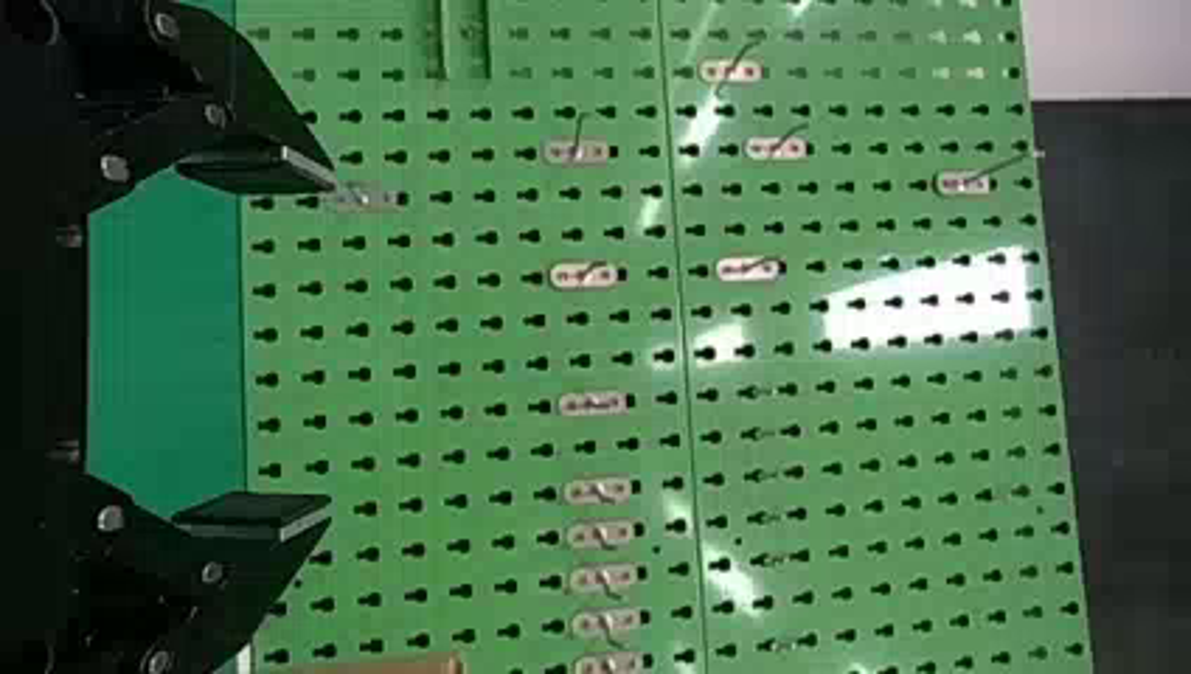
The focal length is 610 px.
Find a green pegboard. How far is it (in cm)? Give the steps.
Location: (832, 442)
Edge pixels: (245, 337), (1051, 337)
Apparent span = 1051 - 245 = 806 px
Physical span ~ 110.2 cm
Depth = focal length * physical span / apparent span = 610 * 110.2 / 806 = 83.4 cm
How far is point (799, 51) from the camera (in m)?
0.855
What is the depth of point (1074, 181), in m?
0.957
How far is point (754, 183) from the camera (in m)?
0.834
